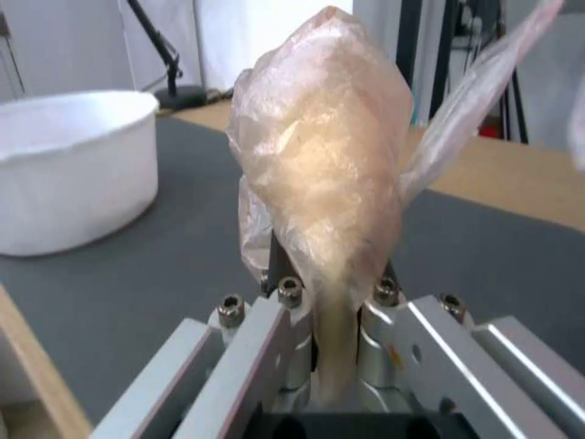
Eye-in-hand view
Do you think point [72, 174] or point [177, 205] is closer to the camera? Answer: Point [72, 174].
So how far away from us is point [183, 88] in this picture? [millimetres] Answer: 837 mm.
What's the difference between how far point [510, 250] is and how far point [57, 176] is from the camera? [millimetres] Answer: 47 mm.
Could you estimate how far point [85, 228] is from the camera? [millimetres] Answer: 304 mm.
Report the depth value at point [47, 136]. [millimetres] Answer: 412 mm.
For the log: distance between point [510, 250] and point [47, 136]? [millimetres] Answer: 591 mm.
